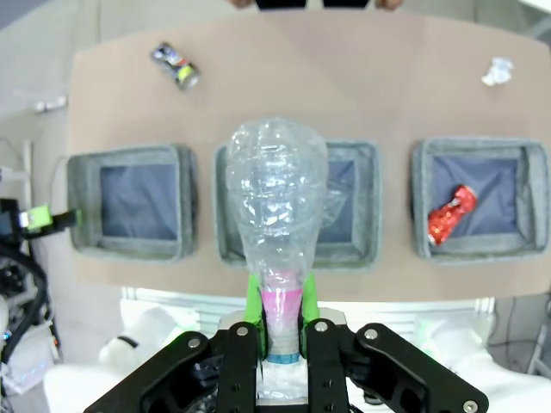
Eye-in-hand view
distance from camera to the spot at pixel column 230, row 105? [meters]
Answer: 0.598 meters
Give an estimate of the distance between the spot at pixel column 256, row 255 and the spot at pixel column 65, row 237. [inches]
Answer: 82.5 inches
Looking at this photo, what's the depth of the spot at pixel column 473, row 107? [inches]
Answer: 20.6 inches
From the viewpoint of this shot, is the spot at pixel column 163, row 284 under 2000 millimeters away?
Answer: Yes
